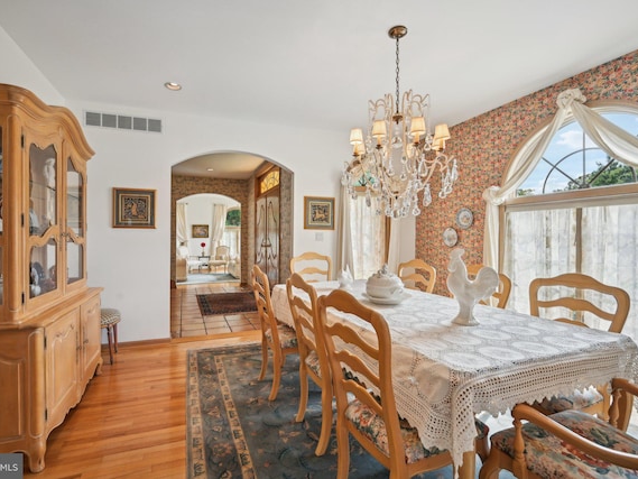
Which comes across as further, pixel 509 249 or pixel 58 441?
pixel 509 249

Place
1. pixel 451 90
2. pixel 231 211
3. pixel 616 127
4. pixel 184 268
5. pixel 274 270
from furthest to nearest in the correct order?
pixel 231 211 → pixel 184 268 → pixel 274 270 → pixel 451 90 → pixel 616 127

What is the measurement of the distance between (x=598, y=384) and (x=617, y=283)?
184 cm

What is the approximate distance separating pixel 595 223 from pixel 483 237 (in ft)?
3.35

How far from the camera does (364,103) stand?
11.5 ft

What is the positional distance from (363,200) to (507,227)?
1829 millimetres

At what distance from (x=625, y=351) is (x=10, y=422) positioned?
3.04 meters

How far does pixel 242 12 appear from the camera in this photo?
6.57 ft

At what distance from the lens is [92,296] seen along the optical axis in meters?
2.48

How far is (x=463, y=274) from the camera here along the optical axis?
1.76m

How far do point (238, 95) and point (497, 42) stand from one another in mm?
2340

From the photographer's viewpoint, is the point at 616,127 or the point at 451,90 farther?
the point at 451,90

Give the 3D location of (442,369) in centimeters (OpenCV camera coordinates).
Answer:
(45, 48, 116)

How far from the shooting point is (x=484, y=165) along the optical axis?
3809mm

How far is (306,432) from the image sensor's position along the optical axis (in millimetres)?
2004

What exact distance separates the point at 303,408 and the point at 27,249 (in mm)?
1927

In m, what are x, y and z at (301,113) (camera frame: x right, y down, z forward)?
(-0.23, -1.52, 3.76)

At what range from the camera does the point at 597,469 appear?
1.10 meters

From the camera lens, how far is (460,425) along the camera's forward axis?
1.08 m

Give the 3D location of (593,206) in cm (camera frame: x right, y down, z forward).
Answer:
(241, -29, 286)

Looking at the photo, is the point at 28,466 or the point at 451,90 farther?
the point at 451,90

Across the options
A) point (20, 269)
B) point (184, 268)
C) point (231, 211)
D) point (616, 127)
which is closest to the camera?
point (20, 269)

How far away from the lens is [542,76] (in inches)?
116
